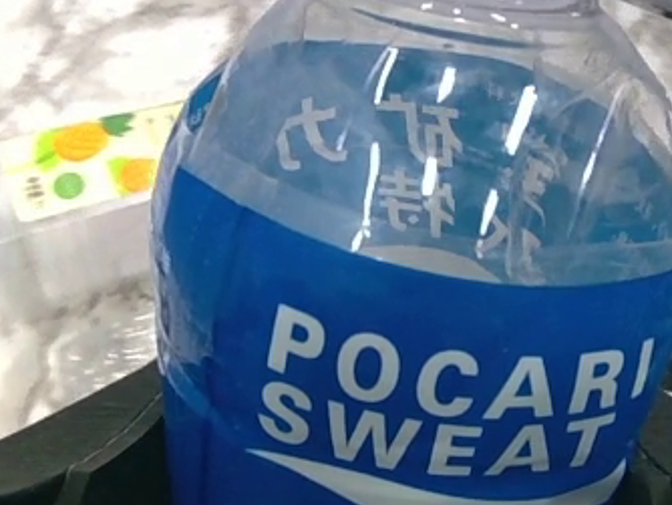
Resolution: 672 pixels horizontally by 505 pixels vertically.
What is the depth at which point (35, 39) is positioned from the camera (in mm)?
578

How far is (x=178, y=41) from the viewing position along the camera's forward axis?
23.35 inches

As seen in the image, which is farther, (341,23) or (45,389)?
(45,389)

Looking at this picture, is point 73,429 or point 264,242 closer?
point 264,242

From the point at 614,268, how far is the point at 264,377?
0.108ft

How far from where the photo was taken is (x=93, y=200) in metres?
0.422

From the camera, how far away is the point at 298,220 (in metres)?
0.068

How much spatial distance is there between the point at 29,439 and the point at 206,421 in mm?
23

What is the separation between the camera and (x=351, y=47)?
0.248 feet

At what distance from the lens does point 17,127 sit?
539 mm

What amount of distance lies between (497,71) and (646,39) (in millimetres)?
664

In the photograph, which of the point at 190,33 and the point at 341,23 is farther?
the point at 190,33

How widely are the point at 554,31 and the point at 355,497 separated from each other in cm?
4.9

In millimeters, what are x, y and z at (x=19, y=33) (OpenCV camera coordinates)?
(-223, -156, 580)

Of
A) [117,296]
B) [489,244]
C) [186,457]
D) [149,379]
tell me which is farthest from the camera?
[117,296]

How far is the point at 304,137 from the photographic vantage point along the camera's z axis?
72 millimetres

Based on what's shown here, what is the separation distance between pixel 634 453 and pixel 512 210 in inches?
1.23

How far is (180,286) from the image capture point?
7.9 cm

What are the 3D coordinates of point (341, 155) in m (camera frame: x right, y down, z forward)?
(0.001, -0.009, 0.070)

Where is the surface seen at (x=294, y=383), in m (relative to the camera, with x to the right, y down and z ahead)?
(-0.003, 0.012, 0.071)

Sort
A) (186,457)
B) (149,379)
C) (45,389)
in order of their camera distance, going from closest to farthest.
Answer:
(186,457)
(149,379)
(45,389)

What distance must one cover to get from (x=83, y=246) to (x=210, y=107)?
38.4 cm

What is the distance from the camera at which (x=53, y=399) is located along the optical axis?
1.481 feet
